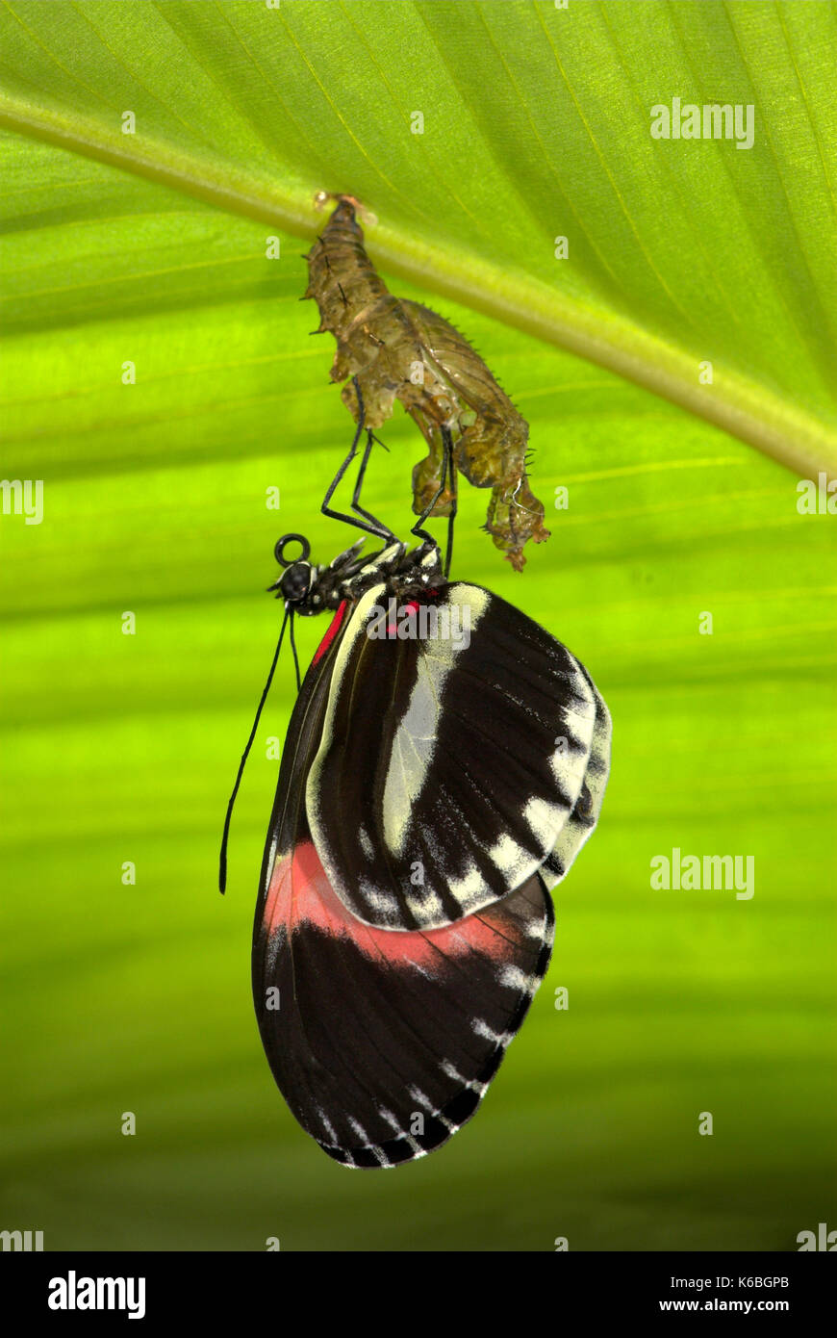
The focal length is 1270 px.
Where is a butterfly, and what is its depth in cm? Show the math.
Location: (415, 847)
Edges: (372, 1163), (436, 548)
Span in the image = sqrt((436 - 372)^2 + (1163 - 548)^2) = 618 px
Actual span: about 3.9 cm
Depth = focal length * actual span / span in the image = 1270 * 3.9 / 618 = 8.0 cm
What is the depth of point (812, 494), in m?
0.089
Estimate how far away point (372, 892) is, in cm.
7.8
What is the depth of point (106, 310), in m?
0.092
